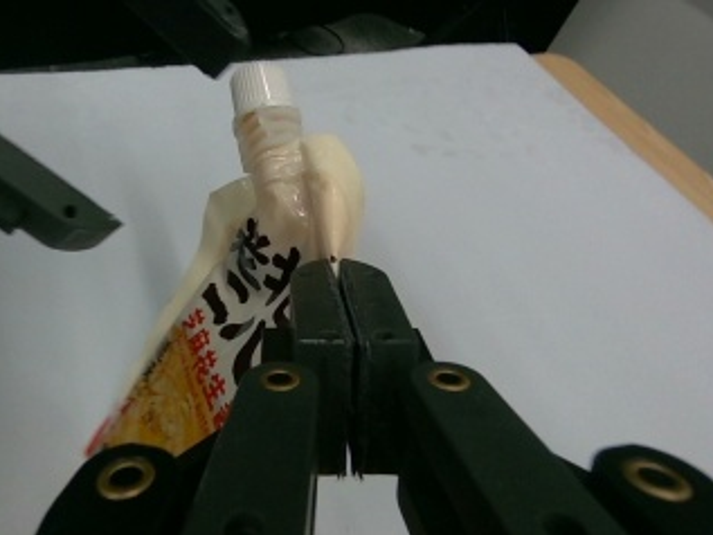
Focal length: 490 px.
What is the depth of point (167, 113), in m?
0.329
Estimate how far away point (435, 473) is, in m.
0.065
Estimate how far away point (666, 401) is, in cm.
24.9
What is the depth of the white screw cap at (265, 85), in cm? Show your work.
Physical span ≈ 1.3 cm
Edges: (232, 92), (285, 81)
Apparent span = √((285 − 232)² + (92 − 81)²) = 54 px
Distance = focal length × physical span ÷ apparent span = 490 × 1.3 ÷ 54 = 11.8 cm
